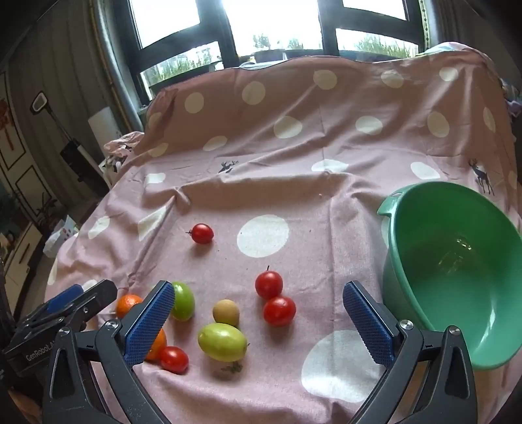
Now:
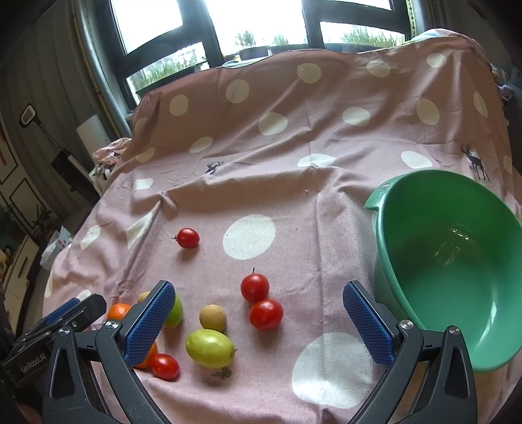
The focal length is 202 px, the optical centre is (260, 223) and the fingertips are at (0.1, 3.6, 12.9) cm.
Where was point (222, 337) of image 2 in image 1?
[236, 332]
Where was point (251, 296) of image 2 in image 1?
[265, 292]
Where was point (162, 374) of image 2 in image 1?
[171, 367]
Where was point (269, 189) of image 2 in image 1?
[284, 191]
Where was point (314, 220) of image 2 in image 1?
[327, 223]
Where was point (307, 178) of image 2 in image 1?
[322, 182]
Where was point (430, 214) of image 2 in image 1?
[437, 223]
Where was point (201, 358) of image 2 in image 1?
[213, 352]
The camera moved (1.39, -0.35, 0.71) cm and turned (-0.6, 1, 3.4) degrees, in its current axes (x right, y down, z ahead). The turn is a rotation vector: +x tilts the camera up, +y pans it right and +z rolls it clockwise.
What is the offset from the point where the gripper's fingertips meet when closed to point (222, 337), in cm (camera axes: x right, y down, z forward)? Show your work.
In image 1: (236, 332)
Lens distortion: too large to triangulate
Depth ≈ 14.9 cm
Right of the camera ≈ -3.2 cm
Down from the camera ≈ 9.6 cm
From the fingertips = (right, down, depth) − fingertips = (-3.2, 9.6, 14.9) − (0.1, 3.6, 12.9) = (-3.3, 6.0, 2.0) cm
Between the fingers? no
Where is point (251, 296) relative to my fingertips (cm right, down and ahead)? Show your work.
In image 1: (265, 292)
Lens distortion: too large to triangulate
Depth ≈ 17.9 cm
Right of the camera ≈ -0.9 cm
Down from the camera ≈ 6.7 cm
From the fingertips = (right, down, depth) − fingertips = (-0.9, 6.7, 17.9) − (0.1, 3.6, 12.9) = (-1.0, 3.1, 5.0) cm
Between the fingers? no
